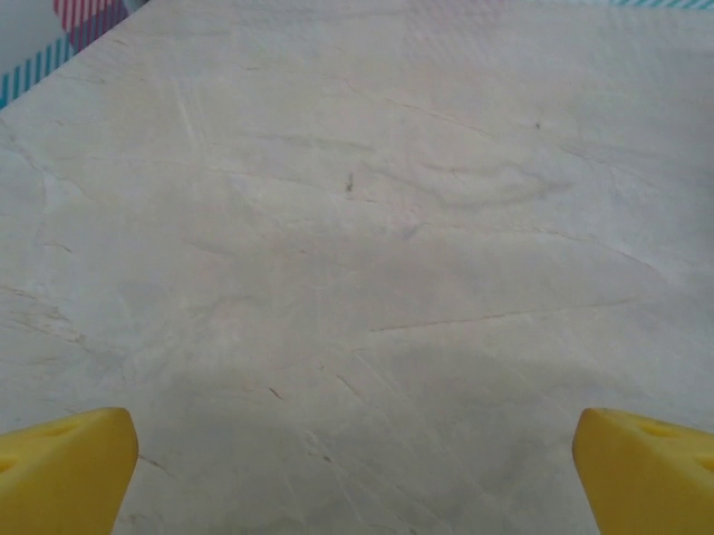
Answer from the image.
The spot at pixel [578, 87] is 0.0 centimetres above the table.
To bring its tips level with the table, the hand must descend 4.3 centimetres.
